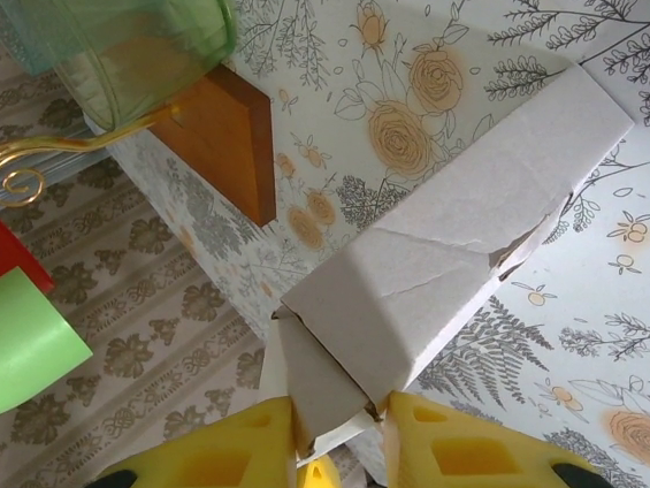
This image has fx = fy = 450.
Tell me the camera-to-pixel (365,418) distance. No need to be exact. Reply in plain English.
Pixel (365,418) has a depth from the camera of 4 in.
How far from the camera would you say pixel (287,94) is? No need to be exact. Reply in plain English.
Pixel (287,94) has a depth from the camera of 11 in.
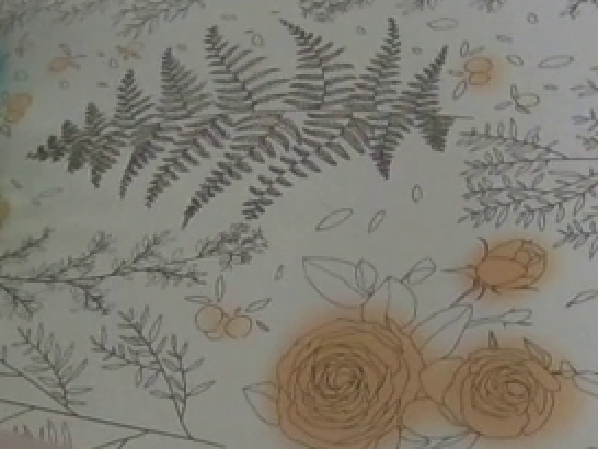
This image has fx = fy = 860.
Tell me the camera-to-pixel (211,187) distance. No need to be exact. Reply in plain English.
Pixel (211,187) has a depth from the camera of 12 in.
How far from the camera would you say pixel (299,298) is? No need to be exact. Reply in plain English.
Pixel (299,298) has a depth from the camera of 10 in.
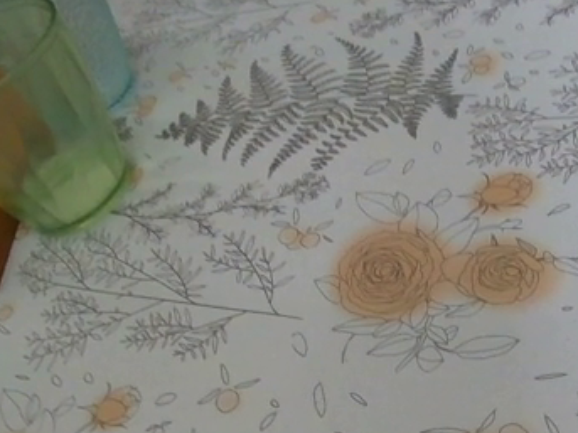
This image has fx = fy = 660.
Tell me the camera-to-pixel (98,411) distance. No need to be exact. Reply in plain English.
Pixel (98,411) has a depth from the camera of 10 in.
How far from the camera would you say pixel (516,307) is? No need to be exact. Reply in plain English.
Pixel (516,307) has a depth from the camera of 9 in.
